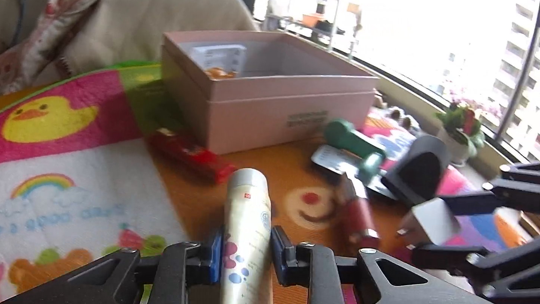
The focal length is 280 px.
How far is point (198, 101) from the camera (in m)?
0.231
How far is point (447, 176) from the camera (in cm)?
26.3
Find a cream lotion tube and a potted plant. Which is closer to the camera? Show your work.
Cream lotion tube: pixel (247, 217), depth: about 13.4 cm
Potted plant: pixel (461, 130), depth: about 128.5 cm
Depths: 13.4 < 128.5
Closer: cream lotion tube
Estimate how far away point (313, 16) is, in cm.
209.0
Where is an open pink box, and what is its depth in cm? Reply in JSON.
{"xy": [283, 93], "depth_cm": 23.3}
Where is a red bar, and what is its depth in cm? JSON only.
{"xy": [189, 155], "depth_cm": 21.7}
